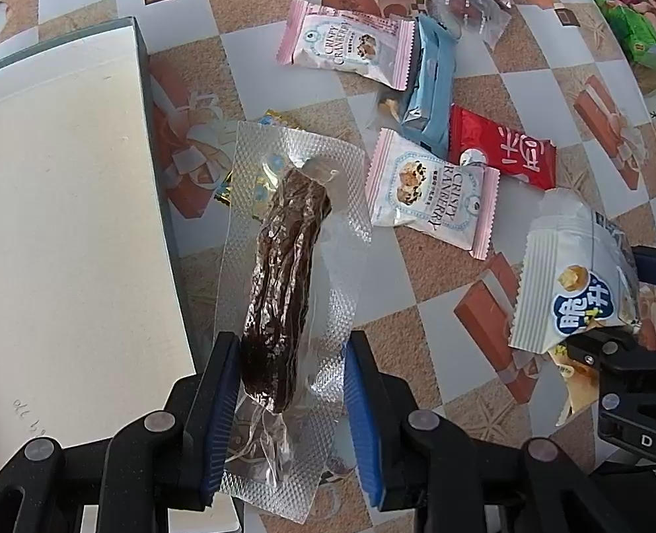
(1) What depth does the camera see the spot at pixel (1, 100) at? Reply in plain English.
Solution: 185 mm from the camera.
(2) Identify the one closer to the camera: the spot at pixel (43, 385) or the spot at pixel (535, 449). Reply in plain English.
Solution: Going with the spot at pixel (535, 449).
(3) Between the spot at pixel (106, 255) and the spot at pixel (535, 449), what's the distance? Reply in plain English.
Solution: Roughly 211 mm.
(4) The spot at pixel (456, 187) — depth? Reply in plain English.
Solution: About 221 mm from the camera.
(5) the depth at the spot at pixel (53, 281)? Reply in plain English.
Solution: Roughly 190 mm.
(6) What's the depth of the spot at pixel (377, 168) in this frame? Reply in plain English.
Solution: About 225 mm from the camera.
